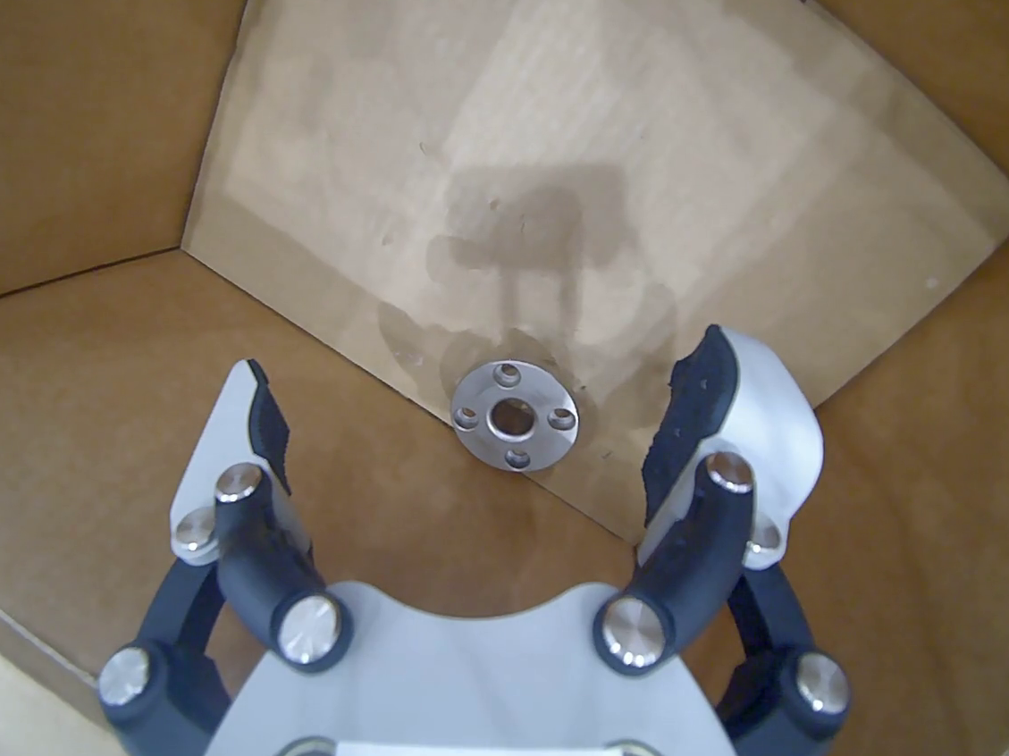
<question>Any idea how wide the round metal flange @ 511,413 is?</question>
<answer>Around 57 mm.</answer>
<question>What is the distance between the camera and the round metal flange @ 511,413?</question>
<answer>Around 198 mm.</answer>
